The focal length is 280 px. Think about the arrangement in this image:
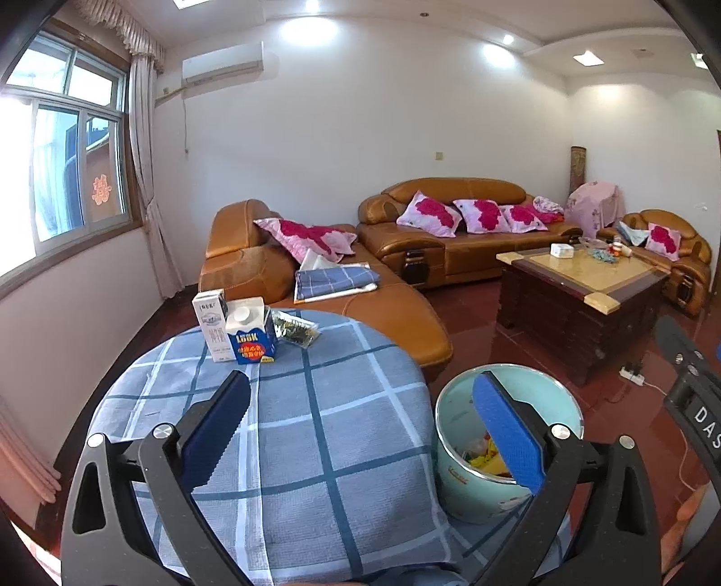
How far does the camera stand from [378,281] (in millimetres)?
1244

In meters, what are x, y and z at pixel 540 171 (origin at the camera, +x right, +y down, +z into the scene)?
(2.448, -1.712, 2.943)

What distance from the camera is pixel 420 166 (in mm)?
2616

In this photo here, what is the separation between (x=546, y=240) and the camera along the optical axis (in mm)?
2070

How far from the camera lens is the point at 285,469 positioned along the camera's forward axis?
262mm

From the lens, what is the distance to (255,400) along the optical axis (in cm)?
37.0

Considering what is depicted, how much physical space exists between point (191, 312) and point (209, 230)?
850 mm

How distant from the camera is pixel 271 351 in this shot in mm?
459

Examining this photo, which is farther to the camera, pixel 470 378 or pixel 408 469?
pixel 470 378

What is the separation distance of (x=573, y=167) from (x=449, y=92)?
2.430m

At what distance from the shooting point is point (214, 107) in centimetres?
190.4

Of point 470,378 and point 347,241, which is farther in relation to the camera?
point 347,241

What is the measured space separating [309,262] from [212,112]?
6.510 feet

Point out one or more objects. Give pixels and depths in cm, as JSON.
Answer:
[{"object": "pale green bin", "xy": [469, 482], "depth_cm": 26.2}, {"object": "crinkled dark wrapper", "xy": [295, 331], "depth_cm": 51.9}, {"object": "white carton", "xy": [212, 327], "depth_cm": 43.7}, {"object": "blue LOOK carton", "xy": [250, 336], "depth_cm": 44.2}, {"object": "blue checked cloth", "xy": [316, 428], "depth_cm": 32.0}, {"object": "dark wooden coffee table", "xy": [581, 289], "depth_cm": 94.3}]

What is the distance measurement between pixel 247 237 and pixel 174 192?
156.9 cm

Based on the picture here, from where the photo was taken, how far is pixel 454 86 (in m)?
2.340

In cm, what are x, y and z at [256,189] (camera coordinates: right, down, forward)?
(-96.8, -99.1, 232.4)

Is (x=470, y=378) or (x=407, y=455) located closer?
(x=407, y=455)
